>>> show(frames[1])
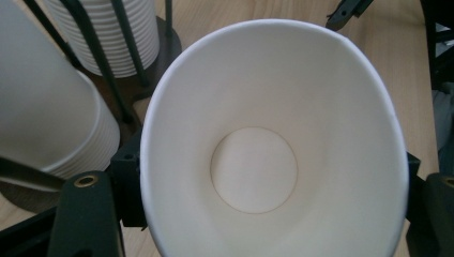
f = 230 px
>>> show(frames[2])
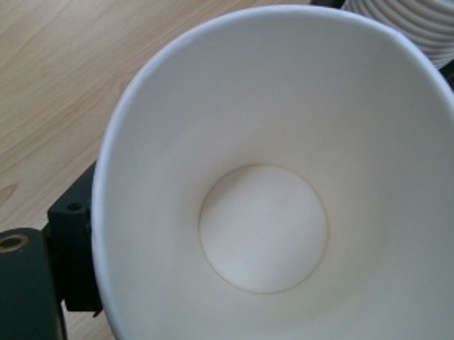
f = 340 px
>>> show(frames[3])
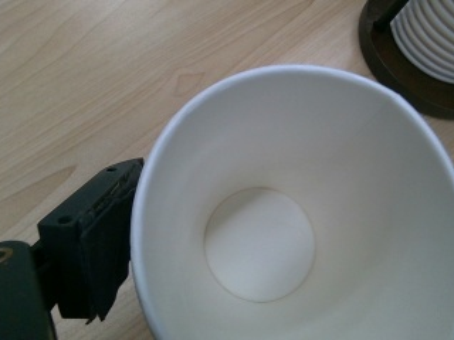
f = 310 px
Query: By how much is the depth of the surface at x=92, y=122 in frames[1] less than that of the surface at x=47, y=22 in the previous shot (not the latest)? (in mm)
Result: 52 mm.
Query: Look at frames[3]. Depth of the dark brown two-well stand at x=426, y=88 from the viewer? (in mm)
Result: Approx. 168 mm.
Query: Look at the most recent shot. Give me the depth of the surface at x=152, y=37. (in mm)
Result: Approx. 180 mm.
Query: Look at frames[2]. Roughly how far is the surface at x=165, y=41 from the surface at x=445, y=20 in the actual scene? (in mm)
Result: Approx. 139 mm.
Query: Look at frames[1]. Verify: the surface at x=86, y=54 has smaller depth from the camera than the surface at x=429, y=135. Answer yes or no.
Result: Yes.
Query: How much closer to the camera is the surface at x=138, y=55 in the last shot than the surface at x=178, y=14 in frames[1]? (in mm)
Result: 94 mm.
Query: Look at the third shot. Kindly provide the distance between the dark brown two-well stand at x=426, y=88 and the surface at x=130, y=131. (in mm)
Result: Approx. 166 mm.
